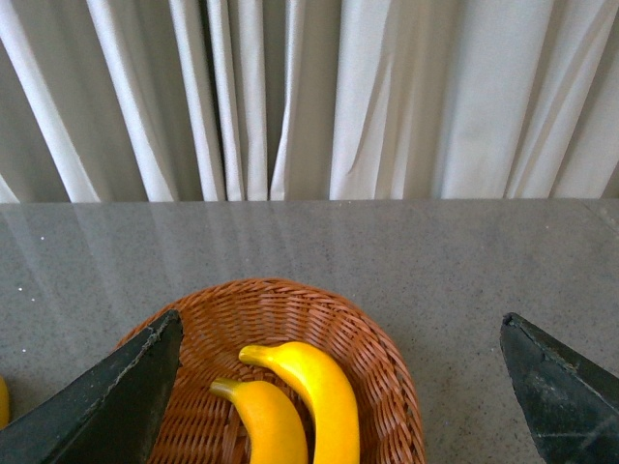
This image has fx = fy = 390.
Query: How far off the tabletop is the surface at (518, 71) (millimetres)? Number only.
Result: 209
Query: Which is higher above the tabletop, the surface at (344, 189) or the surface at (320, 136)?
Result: surface at (320, 136)
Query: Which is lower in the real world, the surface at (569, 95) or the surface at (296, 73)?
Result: surface at (569, 95)
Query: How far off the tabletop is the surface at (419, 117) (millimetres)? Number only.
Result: 139
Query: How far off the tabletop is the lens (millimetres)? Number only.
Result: 310
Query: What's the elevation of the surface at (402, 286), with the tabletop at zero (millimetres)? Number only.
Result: 0
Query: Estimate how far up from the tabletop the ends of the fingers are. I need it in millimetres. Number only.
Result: 236
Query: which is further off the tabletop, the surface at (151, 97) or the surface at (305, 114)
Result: surface at (151, 97)
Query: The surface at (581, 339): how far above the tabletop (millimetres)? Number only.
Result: 0
